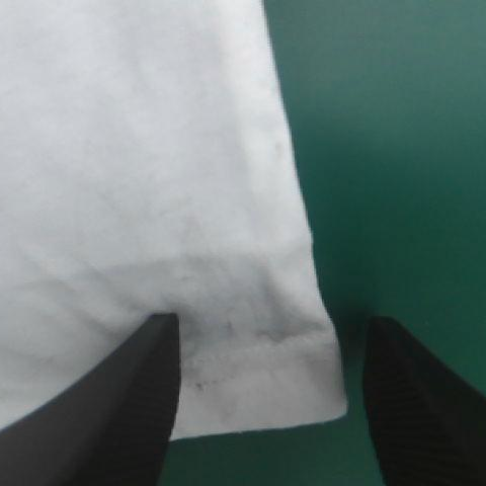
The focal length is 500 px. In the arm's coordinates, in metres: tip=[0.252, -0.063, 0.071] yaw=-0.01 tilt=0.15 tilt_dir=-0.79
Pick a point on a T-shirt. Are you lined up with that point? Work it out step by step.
T-shirt: pixel (257, 385)
Going straight down, the gripper lands at: (271, 351)
Gap right in the picture ≈ -0.003 m
Gap up in the picture ≈ -0.010 m
Picture right, in the arm's axes = (cos(yaw), sin(yaw)) = (cos(-0.01), sin(-0.01)) = (1.000, -0.010)
Picture up, in the arm's axes = (-sin(yaw), cos(yaw)) = (0.010, 1.000)
Move = gap right * picture right + gap up * picture up = -0.003 * (1.000, -0.010) + (-0.010) * (0.010, 1.000) = (-0.003, -0.010) m
Target = tip + move = (0.252, -0.063) + (-0.003, -0.010) = (0.249, -0.073) m
Distance to move = sqrt((-0.003)^2 + (-0.010)^2) = 0.010 m
Lined up (within 0.02 m)? 0.010 < 0.02, so yes
